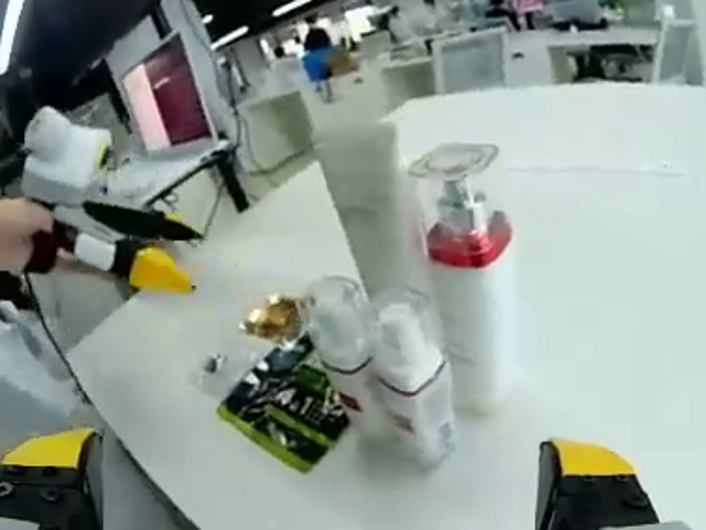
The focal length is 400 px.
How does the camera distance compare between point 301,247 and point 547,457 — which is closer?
point 547,457

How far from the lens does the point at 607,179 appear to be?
1.430ft

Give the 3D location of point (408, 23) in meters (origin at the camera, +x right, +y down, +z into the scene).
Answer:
(0.828, -3.196, 4.571)

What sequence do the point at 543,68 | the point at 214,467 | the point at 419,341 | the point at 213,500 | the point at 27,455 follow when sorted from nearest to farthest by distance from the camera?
the point at 27,455 → the point at 419,341 → the point at 213,500 → the point at 214,467 → the point at 543,68

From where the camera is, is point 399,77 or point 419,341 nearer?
point 419,341

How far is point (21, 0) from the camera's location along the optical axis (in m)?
1.698

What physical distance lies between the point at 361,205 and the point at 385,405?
106 millimetres

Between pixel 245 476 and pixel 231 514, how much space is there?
32 millimetres

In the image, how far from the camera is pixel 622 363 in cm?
22.9

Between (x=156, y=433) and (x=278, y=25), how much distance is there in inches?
211.47

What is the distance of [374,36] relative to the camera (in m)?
4.699

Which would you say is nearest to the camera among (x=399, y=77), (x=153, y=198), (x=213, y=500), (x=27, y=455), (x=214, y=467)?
(x=27, y=455)

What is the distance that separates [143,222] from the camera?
31.0 centimetres

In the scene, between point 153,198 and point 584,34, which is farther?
point 584,34

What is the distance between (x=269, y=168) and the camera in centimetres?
379.3

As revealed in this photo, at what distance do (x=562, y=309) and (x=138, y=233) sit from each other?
36.6 centimetres

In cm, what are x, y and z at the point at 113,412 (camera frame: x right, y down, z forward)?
(-24.5, 15.7, 33.9)

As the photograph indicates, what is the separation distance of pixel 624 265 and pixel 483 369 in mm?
207

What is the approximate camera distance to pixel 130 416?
1.076 feet

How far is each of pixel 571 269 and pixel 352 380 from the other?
0.805 feet

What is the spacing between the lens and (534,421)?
223 millimetres

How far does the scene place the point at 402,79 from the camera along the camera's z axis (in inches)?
97.78

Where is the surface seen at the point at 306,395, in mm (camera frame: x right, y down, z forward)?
(-34, 101, 295)
